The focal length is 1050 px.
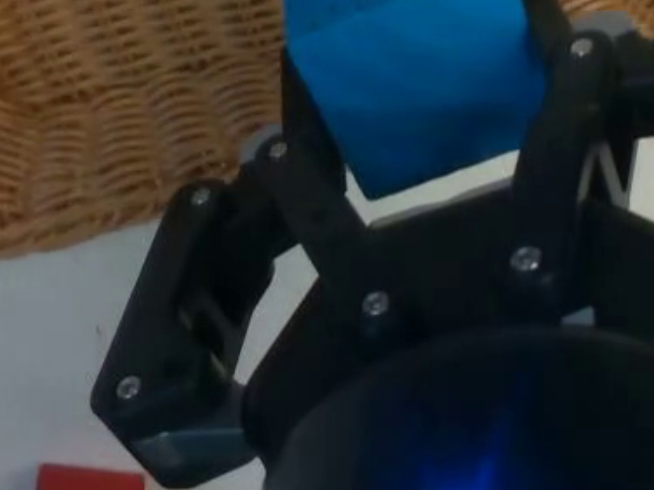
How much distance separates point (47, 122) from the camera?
1.260 feet

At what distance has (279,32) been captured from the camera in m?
0.378

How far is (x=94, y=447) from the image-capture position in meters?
0.499

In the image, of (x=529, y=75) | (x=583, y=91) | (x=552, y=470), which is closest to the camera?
(x=552, y=470)

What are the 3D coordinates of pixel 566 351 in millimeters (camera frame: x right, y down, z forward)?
(27, 12, 120)

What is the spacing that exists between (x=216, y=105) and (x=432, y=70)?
0.600ft

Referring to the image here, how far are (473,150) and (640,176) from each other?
254 mm

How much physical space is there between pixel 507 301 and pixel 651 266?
0.020 m

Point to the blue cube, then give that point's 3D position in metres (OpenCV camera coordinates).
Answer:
(416,77), at (0.017, -0.032, 0.198)

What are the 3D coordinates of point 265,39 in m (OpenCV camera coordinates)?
(-0.022, -0.075, 0.379)

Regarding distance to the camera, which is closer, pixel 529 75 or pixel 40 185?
pixel 529 75

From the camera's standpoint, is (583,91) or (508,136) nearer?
(583,91)

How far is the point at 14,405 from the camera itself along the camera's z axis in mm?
481

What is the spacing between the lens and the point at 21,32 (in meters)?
0.371

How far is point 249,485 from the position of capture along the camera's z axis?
0.521 metres

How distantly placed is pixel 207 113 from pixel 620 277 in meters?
0.248

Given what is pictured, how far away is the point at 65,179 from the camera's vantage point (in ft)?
1.193

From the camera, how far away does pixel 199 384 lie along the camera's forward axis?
0.157 metres
